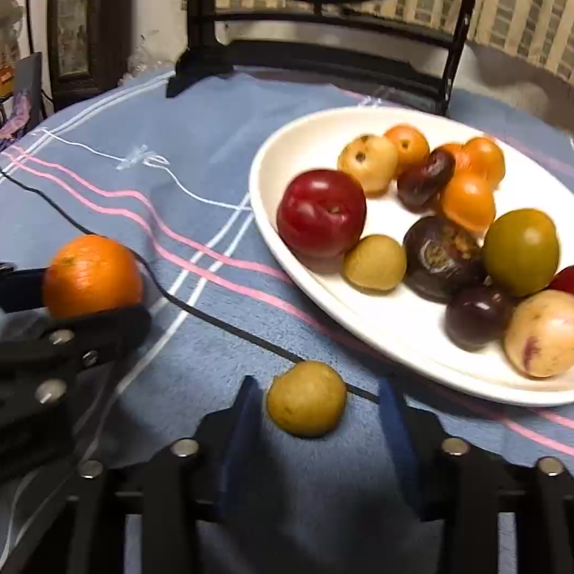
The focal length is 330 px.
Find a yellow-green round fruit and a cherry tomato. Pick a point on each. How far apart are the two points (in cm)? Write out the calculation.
Yellow-green round fruit: at (305, 401), depth ≈ 10.6 cm
Cherry tomato: at (324, 206), depth ≈ 12.7 cm
Difference across the image ≈ 7.0 cm
Depth difference = 12.7 - 10.6 = 2.1 cm
Straight-line distance = √(difference across the image² + depth difference²) = √(7.0² + 2.1²) = 7.3 cm
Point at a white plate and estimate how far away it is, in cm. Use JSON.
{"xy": [401, 324], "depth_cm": 14.4}
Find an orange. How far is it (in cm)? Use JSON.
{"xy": [92, 275], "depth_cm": 10.3}
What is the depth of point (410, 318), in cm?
14.7
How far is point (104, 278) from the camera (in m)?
0.106
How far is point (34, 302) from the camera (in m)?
0.109
